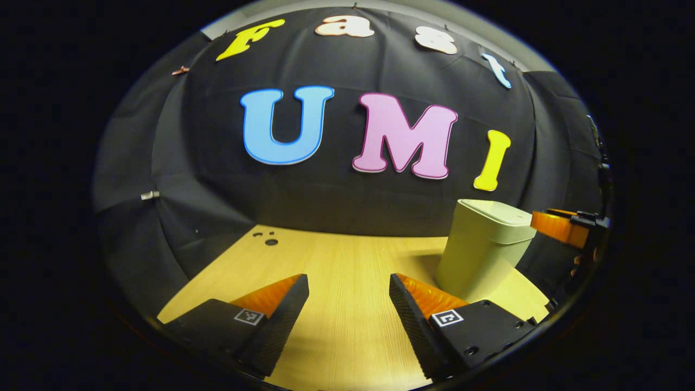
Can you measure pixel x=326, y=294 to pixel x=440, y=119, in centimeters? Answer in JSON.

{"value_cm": 75.7}

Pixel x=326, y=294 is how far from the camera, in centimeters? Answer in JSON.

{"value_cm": 41.3}

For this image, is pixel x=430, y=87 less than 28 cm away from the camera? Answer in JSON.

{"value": false}

